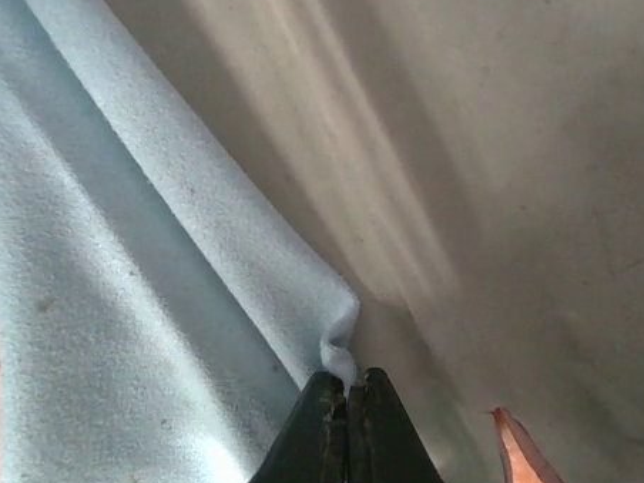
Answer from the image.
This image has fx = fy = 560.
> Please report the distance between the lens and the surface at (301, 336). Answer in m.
0.098
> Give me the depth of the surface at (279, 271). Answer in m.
0.097
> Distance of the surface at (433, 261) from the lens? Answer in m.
0.094
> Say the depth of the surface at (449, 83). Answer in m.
0.087
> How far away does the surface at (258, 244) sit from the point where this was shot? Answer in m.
0.097
